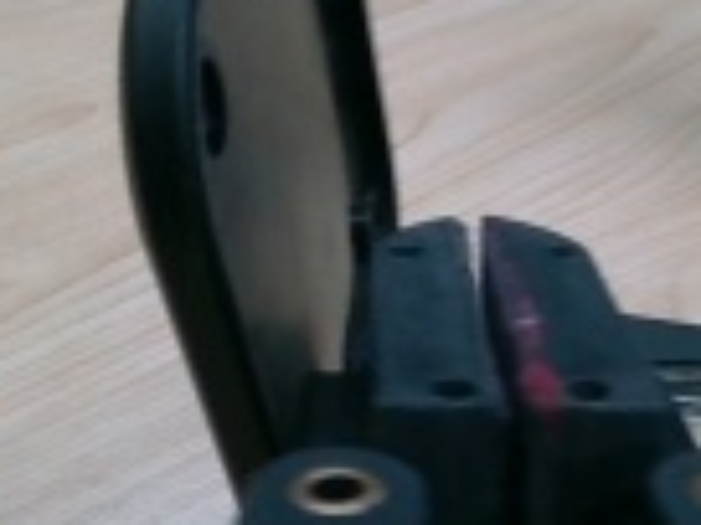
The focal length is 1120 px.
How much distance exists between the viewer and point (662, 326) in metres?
0.168

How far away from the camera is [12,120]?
1.079 feet

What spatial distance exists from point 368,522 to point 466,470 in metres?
0.014

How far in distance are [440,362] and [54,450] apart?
17.3 cm

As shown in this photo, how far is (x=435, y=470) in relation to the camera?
0.080 meters

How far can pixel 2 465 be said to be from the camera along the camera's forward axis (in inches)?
9.31

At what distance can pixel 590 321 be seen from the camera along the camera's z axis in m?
0.092

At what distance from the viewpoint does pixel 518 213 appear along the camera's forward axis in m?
0.321

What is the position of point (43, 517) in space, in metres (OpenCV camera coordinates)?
(-0.062, 0.052, 0.228)

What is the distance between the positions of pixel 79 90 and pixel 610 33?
0.192m

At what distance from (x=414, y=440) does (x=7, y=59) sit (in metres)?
0.306

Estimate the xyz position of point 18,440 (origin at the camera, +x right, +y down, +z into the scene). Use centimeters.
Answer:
(-7.2, 3.8, 24.2)

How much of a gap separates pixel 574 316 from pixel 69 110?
0.882 feet

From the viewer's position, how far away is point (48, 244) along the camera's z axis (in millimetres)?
291

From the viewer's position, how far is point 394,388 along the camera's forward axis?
8.2 cm

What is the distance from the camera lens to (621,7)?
0.423 m

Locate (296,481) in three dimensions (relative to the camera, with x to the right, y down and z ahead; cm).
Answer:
(-0.3, 1.4, 7.0)
